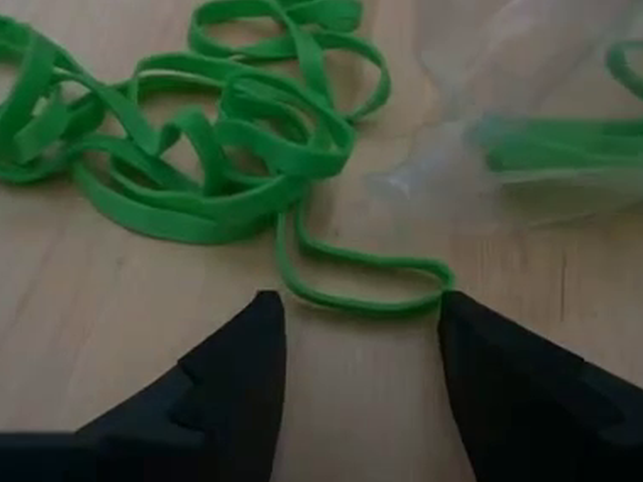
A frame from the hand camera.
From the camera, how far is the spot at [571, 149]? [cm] ~12.6 cm
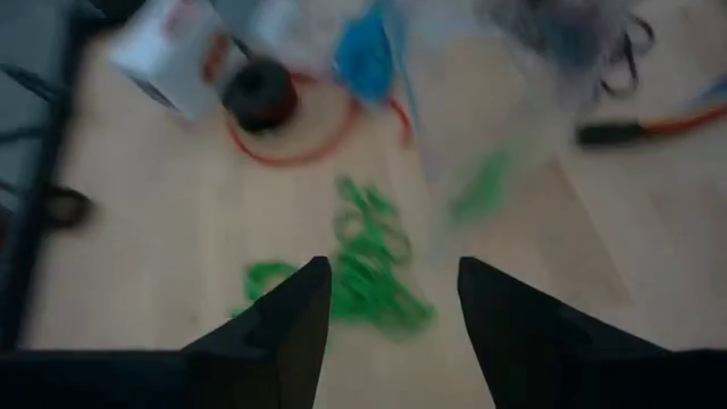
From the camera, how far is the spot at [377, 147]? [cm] ~32.2 cm
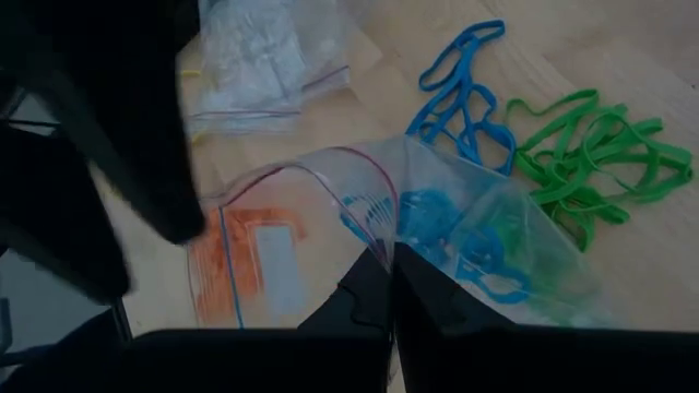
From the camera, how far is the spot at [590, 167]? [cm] ~22.9 cm
